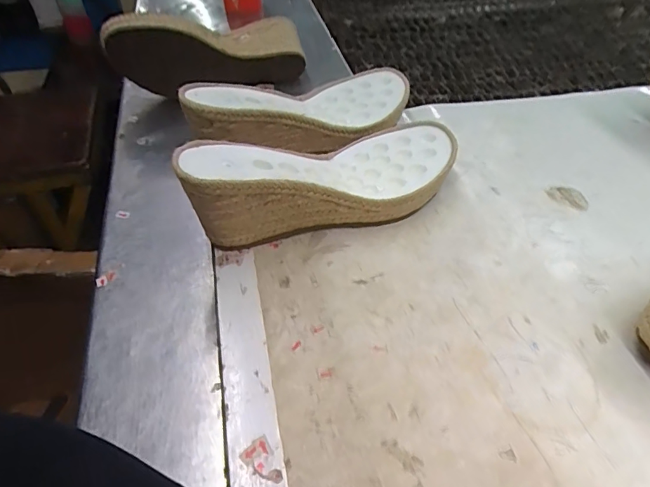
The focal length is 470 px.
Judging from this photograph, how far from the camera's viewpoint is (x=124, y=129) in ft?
1.54

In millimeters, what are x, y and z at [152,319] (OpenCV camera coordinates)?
(-116, 51, 312)

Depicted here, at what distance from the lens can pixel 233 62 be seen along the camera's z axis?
50.0 centimetres

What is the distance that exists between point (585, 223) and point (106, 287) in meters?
0.36

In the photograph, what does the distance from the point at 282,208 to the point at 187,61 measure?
0.28 m

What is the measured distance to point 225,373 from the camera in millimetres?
258

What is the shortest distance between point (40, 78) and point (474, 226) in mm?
1293

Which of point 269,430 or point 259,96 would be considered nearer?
point 269,430

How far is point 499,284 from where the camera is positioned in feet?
1.03

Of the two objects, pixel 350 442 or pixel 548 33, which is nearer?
pixel 350 442

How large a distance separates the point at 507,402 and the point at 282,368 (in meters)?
0.13

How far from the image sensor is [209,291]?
327 millimetres

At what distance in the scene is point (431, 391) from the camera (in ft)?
0.85

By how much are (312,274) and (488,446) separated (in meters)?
0.14

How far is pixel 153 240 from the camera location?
1.198 ft

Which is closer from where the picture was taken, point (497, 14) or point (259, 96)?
point (259, 96)

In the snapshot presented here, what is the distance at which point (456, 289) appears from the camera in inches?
12.20

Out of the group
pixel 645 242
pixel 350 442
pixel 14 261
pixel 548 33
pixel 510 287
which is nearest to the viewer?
pixel 350 442

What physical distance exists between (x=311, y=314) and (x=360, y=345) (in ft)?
0.12

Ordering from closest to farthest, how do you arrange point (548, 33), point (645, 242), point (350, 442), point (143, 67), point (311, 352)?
point (350, 442), point (311, 352), point (645, 242), point (143, 67), point (548, 33)

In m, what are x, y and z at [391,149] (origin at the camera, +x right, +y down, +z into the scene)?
(0.055, -0.077, 0.383)

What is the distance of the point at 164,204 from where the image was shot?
1.300 ft

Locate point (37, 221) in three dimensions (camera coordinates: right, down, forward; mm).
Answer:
(-749, -57, 1213)
